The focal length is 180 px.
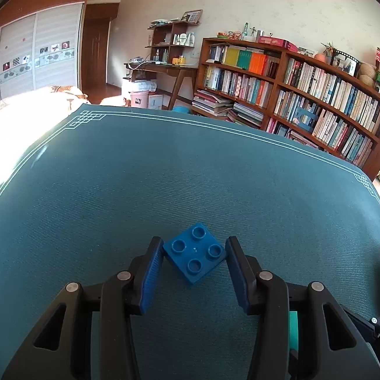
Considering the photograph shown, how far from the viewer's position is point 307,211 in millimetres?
189

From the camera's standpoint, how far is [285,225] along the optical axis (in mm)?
170

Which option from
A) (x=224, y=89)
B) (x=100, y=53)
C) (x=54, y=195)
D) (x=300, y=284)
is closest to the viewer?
(x=300, y=284)

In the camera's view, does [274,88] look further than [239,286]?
Yes

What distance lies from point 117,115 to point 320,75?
4.024 ft

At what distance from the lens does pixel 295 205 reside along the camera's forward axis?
19.4 cm

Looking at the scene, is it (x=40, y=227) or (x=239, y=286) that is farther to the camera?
(x=40, y=227)

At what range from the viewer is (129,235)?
0.14 m

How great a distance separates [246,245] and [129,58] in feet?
12.38

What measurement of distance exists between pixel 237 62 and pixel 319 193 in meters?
1.47

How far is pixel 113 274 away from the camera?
0.381ft

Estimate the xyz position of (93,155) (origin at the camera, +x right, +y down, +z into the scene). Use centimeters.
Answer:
(-13.0, -4.7, 21.6)

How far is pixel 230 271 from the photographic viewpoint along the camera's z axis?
0.10m

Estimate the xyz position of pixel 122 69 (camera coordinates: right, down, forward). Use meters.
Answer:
(-1.417, -2.541, 2.950)

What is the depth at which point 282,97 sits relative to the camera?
3.388 ft

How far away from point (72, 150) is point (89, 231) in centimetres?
15.4

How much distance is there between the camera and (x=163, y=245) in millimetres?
109

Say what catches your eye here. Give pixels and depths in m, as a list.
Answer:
- blue four-stud brick (194, 256): 0.106 m
